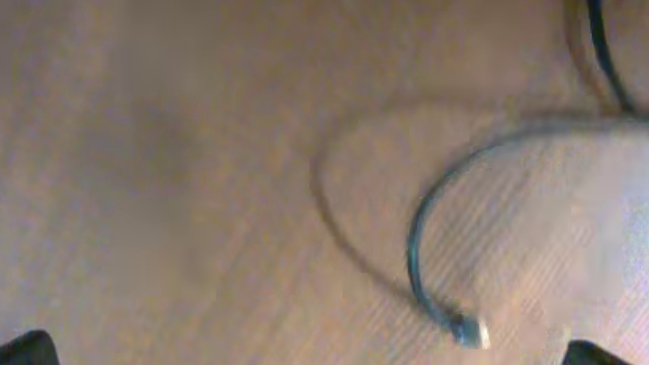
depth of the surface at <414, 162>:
30.0cm
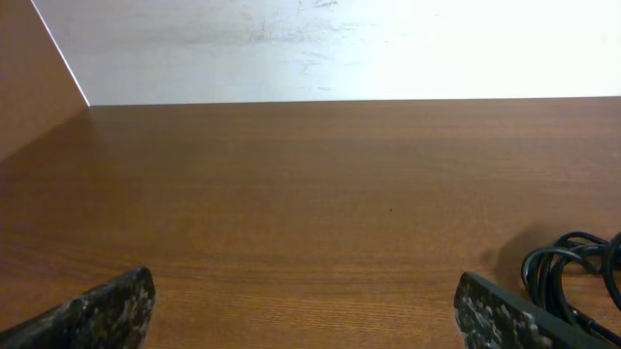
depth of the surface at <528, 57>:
53.7cm
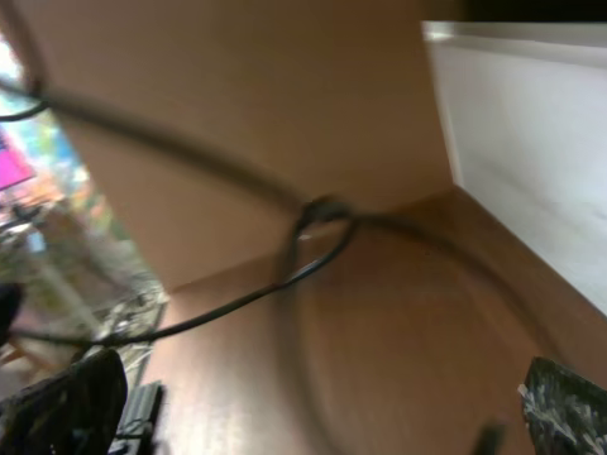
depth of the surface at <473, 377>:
57.2cm
